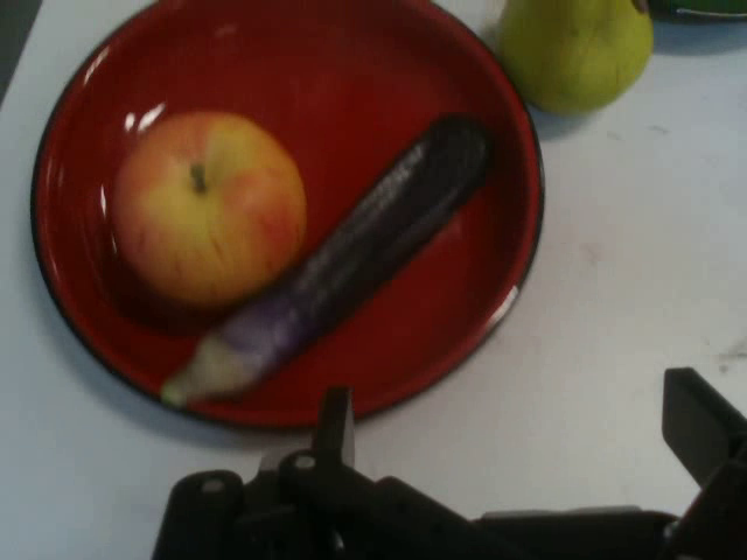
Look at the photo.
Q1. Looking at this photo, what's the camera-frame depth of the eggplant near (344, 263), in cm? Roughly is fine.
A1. 32 cm

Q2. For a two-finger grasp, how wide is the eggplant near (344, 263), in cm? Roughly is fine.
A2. 3 cm

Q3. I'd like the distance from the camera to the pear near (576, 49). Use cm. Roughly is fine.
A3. 34 cm

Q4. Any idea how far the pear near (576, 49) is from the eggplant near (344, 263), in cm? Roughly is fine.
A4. 15 cm

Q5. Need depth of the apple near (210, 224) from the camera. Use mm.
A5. 286 mm

